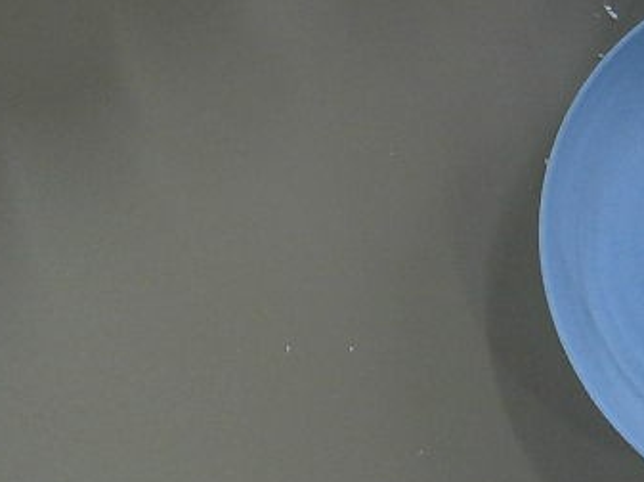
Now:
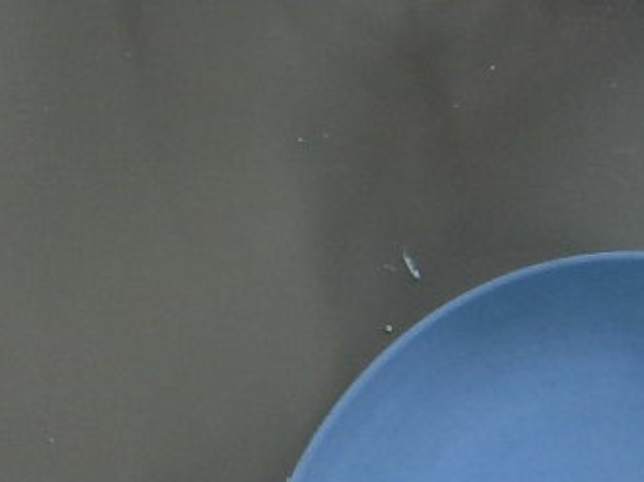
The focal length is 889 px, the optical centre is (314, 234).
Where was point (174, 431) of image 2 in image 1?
[467, 138]
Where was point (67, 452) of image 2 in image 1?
[403, 158]
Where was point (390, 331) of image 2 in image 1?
[601, 57]
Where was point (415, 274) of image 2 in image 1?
[614, 16]
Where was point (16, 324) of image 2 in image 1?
[357, 85]
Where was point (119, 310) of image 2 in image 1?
[419, 68]
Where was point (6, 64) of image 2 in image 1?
out of view
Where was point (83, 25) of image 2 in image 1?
out of view
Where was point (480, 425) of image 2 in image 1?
out of view
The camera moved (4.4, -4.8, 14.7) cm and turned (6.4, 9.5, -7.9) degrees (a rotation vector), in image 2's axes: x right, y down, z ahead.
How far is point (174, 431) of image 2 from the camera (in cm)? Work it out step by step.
Match in image 1: (467, 138)
Lens distortion: small
Corrected for the turn = (467, 138) rotated by (-6.4, -9.5, 7.9) degrees = (323, 250)
Parallax in y = 250 - 431 = -181 px
Pixels from centre = 250 - 234 = 16 px
Depth = (focal length * move down - pixels from centre * move ahead) / parallax = (889 * (-4.8) - 16 * 14.7) / (-181) = (-4267.2 - 235.2) / (-181) = -4502.4 / (-181) = 24.9 cm
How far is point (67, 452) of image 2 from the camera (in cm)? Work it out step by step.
Match in image 1: (403, 158)
Lens distortion: small
Corrected for the turn = (403, 158) rotated by (-6.4, -9.5, 7.9) degrees = (258, 260)
Parallax in y = 260 - 452 = -192 px
Pixels from centre = 260 - 234 = 26 px
Depth = (focal length * move down - pixels from centre * move ahead) / parallax = (889 * (-4.8) - 26 * 14.7) / (-192) = (-4267.2 - 382.2) / (-192) = -4649.4 / (-192) = 24.2 cm
